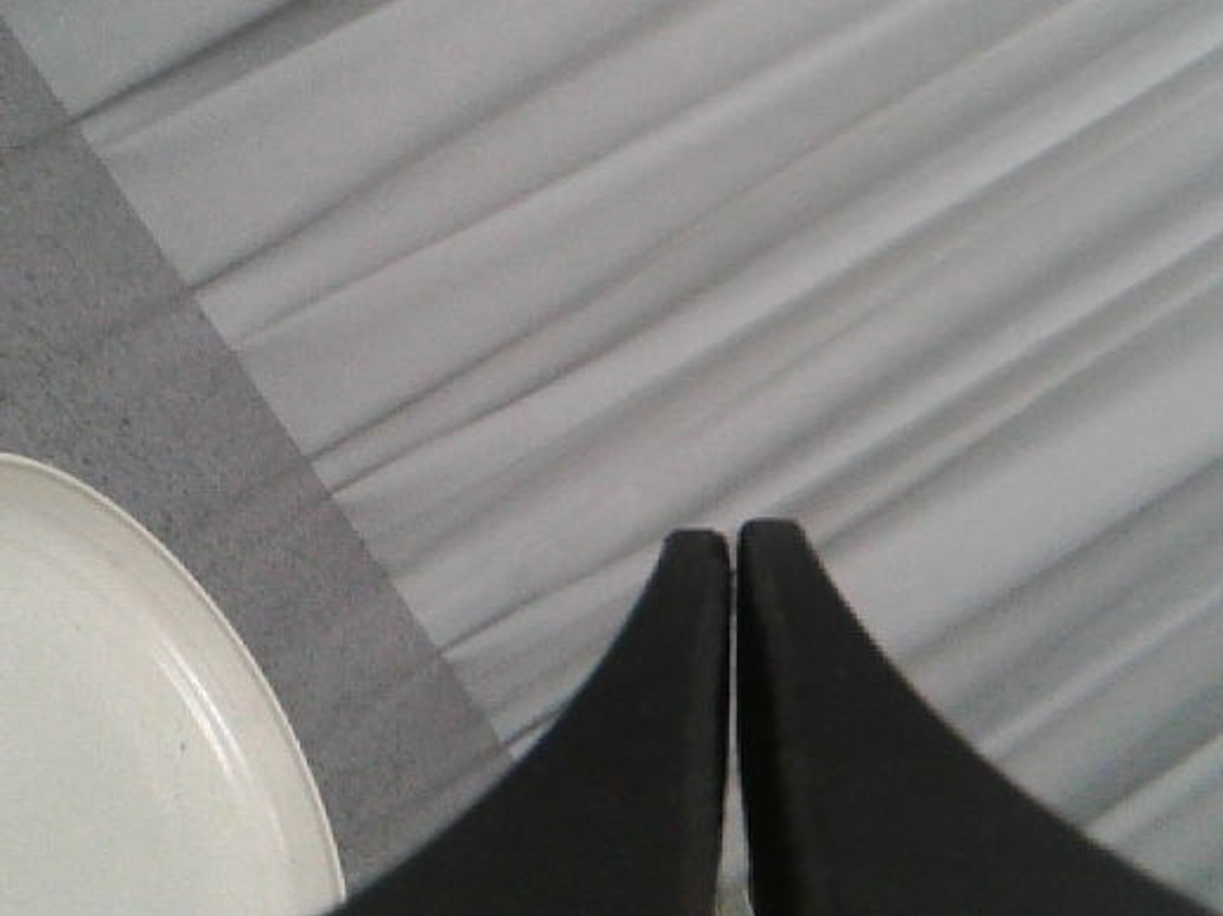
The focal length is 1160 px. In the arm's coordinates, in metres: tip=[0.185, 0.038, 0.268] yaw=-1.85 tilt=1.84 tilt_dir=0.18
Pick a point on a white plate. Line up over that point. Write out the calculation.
White plate: at (159, 799)
Spot straight below the gripper: below the picture
Gap right in the picture ≈ -0.019 m
Gap up in the picture ≈ 0.254 m
Picture right, in the arm's axes = (cos(yaw), sin(yaw)) = (cos(-1.85), sin(-1.85)) = (-0.276, -0.961)
Picture up, in the arm's axes = (-sin(yaw), cos(yaw)) = (0.961, -0.276)
Move = gap right * picture right + gap up * picture up = -0.019 * (-0.276, -0.961) + 0.254 * (0.961, -0.276) = (0.249, -0.052) m
New position = tip + move = (0.185, 0.038) + (0.249, -0.052) = (0.434, -0.014) m
Distance to move = sqrt(0.249^2 + (-0.052)^2) = 0.254 m
Already lined up (within 0.02 m)? 0.254 >= 0.02, so no
